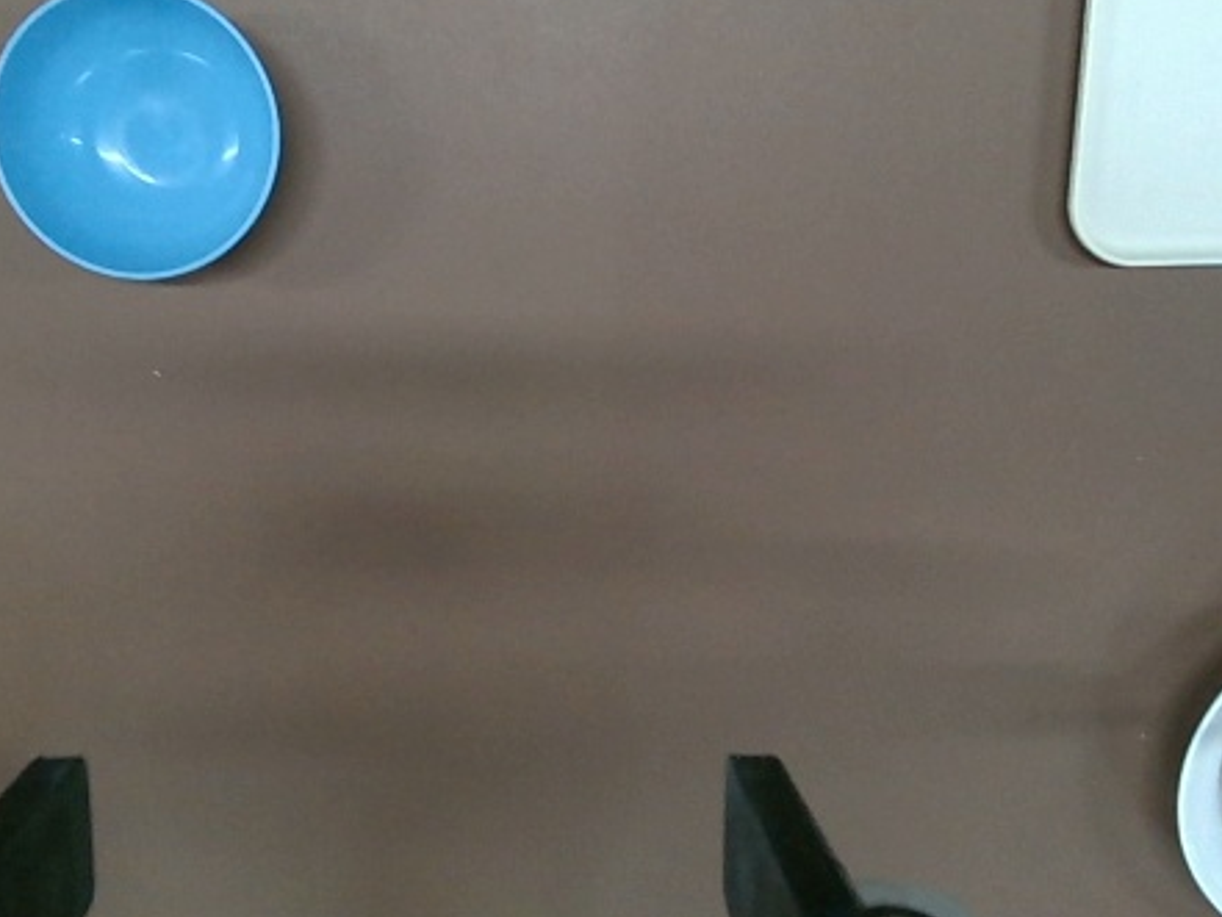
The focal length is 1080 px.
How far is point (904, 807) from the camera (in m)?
0.611
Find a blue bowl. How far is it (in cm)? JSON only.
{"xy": [134, 123], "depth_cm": 53.2}
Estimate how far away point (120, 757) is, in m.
0.615
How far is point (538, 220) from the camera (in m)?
0.550
